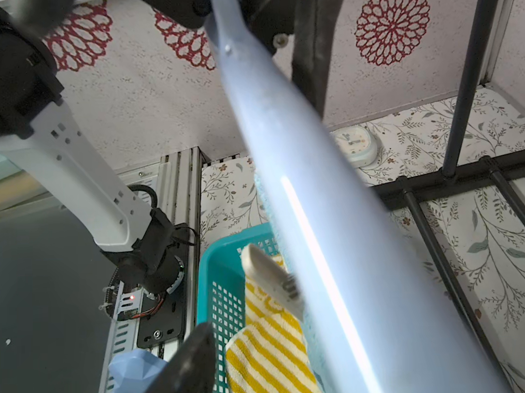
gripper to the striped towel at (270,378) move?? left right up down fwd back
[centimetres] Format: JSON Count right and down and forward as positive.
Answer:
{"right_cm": -4.5, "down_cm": 30.0, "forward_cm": 17.1}
